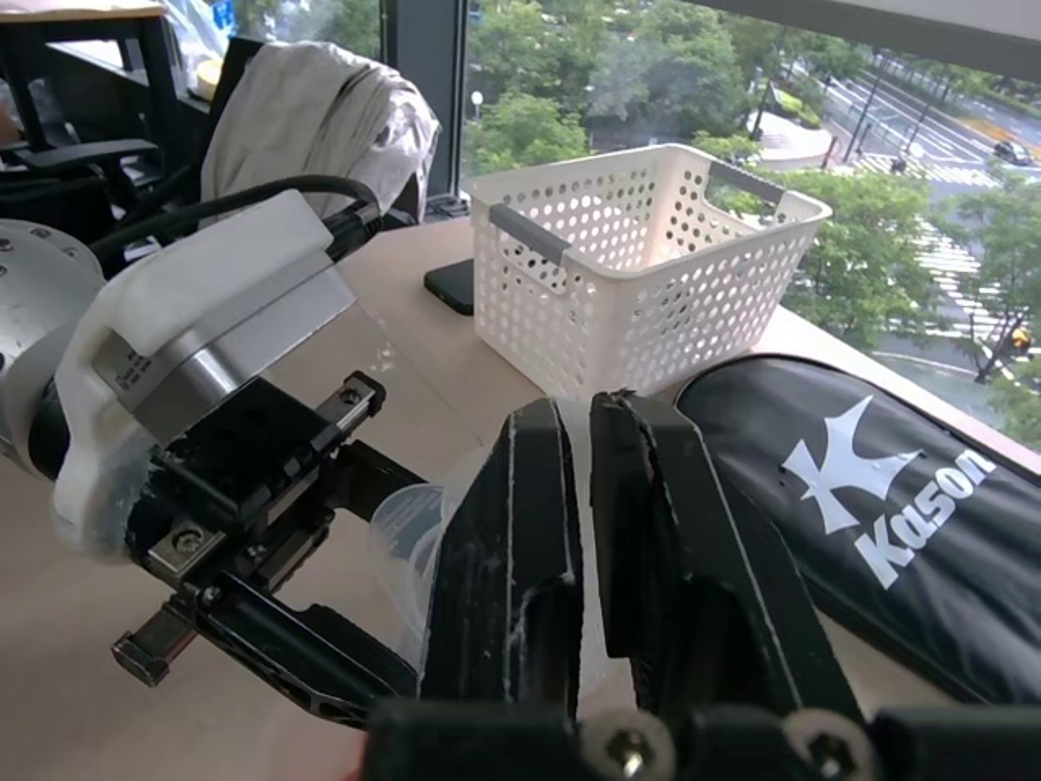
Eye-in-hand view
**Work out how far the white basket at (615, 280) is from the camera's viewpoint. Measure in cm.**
36.7 centimeters.

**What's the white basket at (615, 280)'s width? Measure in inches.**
9.6 inches.

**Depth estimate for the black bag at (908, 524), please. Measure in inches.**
13.5 inches.

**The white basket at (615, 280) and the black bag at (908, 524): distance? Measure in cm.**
20.7 centimeters.

